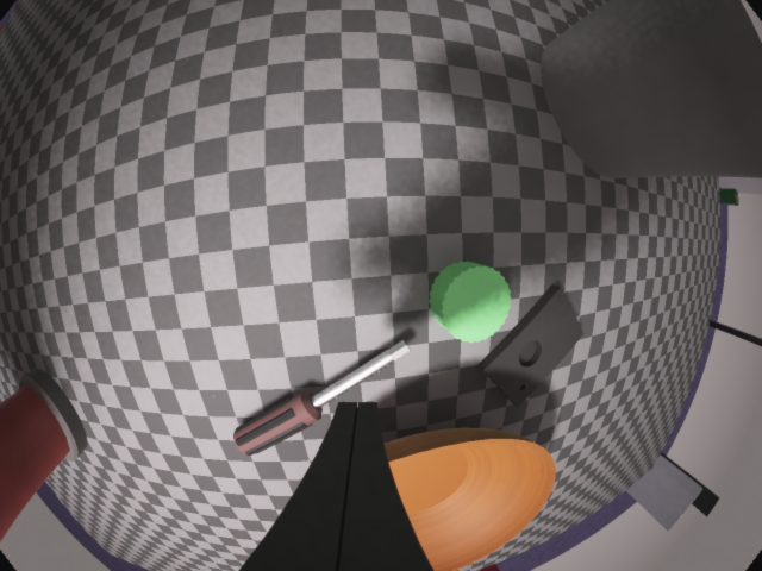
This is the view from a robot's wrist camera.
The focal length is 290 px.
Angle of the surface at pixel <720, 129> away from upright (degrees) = 0 degrees
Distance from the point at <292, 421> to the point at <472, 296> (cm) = 11.1 cm
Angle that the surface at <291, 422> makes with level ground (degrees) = 7 degrees
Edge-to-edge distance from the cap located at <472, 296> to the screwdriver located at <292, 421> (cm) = 2.0 cm
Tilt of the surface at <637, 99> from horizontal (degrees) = 89 degrees
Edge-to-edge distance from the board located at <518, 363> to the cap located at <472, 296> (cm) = 2.2 cm
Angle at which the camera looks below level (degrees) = 75 degrees
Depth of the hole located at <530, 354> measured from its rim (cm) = 0.6 cm
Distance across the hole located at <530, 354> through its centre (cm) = 1.8 cm
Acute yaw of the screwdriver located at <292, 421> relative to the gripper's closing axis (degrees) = 31 degrees
